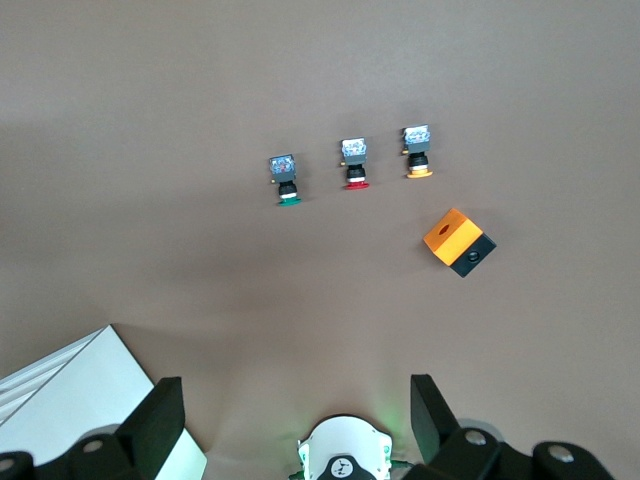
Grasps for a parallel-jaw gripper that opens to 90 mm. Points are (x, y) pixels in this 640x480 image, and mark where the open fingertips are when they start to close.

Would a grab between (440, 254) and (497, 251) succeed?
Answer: No

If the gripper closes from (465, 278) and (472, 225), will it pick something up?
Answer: No

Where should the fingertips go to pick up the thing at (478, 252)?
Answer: [[441, 264], [480, 223]]

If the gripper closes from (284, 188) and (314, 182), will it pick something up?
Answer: No

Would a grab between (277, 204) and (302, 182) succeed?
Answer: Yes

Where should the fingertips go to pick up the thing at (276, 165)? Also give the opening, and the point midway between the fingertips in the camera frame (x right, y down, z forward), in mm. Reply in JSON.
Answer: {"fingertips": [[269, 181], [303, 177]], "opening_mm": 55, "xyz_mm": [-58, -99, 620]}

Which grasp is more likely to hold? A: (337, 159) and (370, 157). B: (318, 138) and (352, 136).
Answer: A

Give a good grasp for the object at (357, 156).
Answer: [[338, 164], [372, 161]]

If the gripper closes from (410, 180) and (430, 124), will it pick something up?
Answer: Yes

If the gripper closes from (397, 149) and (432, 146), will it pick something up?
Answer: Yes

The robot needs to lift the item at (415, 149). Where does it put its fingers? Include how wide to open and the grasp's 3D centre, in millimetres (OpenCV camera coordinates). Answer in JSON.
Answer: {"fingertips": [[398, 153], [432, 148]], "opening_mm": 53, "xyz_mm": [145, -140, 601]}

